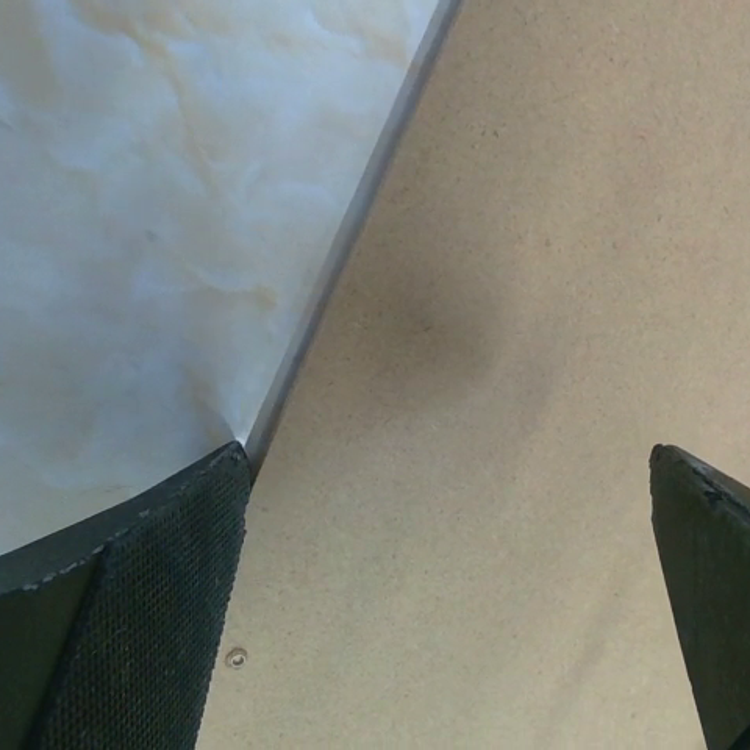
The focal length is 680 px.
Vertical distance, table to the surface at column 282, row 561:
0.000 meters.
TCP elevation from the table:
0.024 meters.
